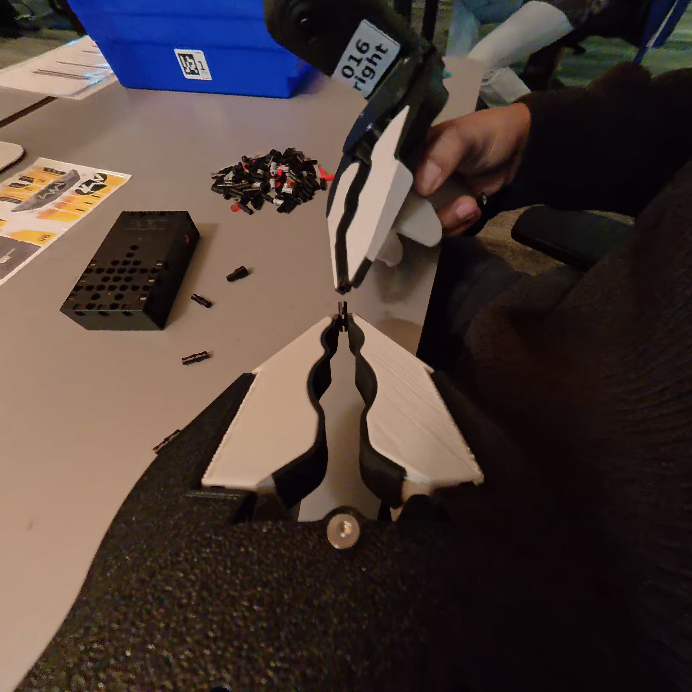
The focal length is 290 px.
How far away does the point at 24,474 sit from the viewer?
163 mm

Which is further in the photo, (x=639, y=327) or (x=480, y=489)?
(x=639, y=327)

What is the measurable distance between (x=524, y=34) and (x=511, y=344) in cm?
183.9

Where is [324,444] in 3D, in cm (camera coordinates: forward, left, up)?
(7.6, 0.6, -2.6)

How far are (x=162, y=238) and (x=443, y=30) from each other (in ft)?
12.670

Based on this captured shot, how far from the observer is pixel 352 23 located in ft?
0.547

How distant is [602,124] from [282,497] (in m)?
0.295

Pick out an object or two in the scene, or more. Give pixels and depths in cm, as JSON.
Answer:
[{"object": "grey table", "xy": [112, 393], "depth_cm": 18.7}, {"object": "small black pin", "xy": [341, 307], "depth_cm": 15.2}, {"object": "black perforated block", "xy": [131, 269], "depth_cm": 21.0}, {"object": "blue bin", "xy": [194, 37], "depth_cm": 36.3}, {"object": "printed sheet", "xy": [45, 198], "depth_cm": 29.6}]

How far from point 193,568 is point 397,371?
0.231 ft

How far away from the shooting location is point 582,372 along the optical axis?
13.8 cm

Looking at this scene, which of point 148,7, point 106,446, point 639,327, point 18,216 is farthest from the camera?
point 148,7

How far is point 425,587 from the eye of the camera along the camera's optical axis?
0.148ft

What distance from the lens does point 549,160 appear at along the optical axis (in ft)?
0.683

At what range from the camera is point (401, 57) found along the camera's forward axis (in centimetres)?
18.5

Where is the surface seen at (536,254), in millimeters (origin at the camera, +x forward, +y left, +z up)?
(1210, -792, 381)

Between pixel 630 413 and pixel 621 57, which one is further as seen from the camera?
pixel 621 57

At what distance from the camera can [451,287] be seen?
244mm

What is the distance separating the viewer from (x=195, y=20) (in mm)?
347
